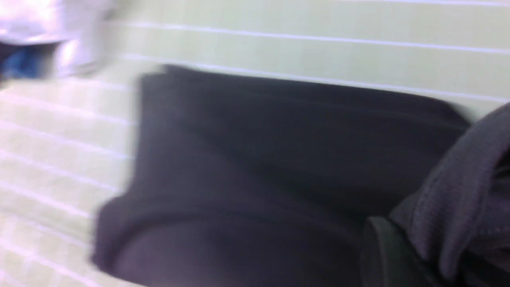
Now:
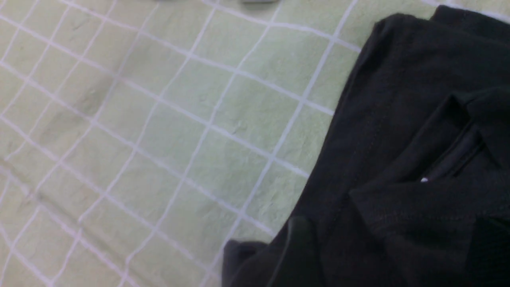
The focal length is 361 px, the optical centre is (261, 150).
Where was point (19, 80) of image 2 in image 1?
out of view
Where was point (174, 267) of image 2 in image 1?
[83, 218]
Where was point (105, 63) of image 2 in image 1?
[20, 124]
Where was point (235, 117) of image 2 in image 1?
[92, 134]
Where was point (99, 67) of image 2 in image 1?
[18, 127]
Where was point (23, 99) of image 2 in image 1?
out of view
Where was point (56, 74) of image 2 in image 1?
out of view
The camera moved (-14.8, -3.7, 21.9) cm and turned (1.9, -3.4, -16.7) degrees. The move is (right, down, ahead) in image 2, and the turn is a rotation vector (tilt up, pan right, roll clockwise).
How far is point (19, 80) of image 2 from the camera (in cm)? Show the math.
In image 1: out of view, so can't triangulate
Estimated depth: about 31.3 cm
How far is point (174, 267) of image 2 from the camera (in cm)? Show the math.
In image 1: (83, 218)
Lens distortion: small
Without the rotation = (83, 218) rotated by (-1.9, 3.4, 16.7) degrees = (95, 178)
Shift in y = 178 - 267 = -89 px
Pixels from centre = 178 - 150 = 28 px
Depth = (focal length * move down - pixels from centre * move ahead) / shift = (361 * (-3.7) - 28 * 21.9) / (-89) = (-1335.7 - 613.2) / (-89) = -1948.9 / (-89) = 21.9 cm
